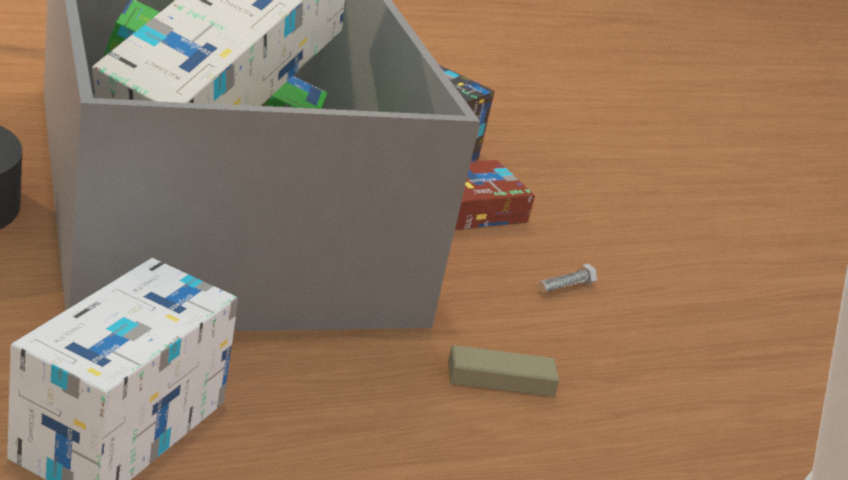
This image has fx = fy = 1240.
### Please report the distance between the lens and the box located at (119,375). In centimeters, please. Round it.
around 67 cm

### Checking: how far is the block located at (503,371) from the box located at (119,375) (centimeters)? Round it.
around 29 cm

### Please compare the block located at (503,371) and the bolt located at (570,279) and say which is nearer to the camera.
the block

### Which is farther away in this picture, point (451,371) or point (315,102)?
point (315,102)

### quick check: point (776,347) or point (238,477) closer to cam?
point (238,477)

